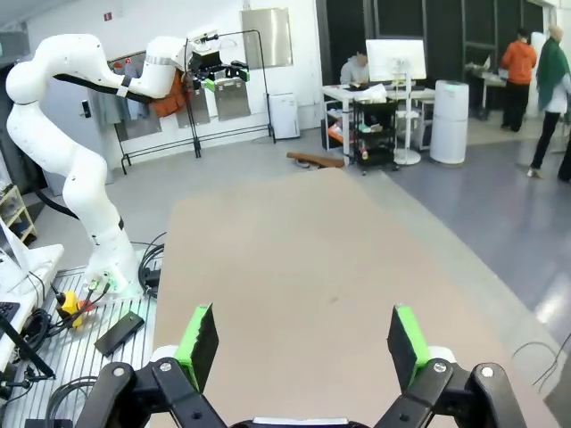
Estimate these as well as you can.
point-to-point distance the spot at pixel x=256, y=29–the bare table near x=295, y=267:
3.78 metres
point-to-point distance the spot at pixel x=348, y=139–the spot at pixel x=488, y=87:
3.12 metres
point-to-point distance the spot at pixel x=296, y=189–the spot at pixel x=176, y=94:
3.21 metres
